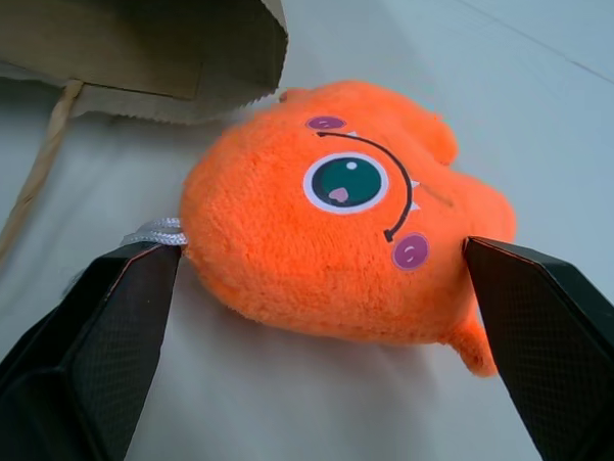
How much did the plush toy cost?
Can't tell the toy's price from a photo.
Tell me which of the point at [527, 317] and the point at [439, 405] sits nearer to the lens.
the point at [527, 317]
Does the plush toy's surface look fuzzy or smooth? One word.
Fuzzy
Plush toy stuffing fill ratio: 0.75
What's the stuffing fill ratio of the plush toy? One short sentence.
The plush toy's stuffing fill ratio is 0.75.
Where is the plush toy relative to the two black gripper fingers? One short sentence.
The plush toy is between the two black gripper fingers.
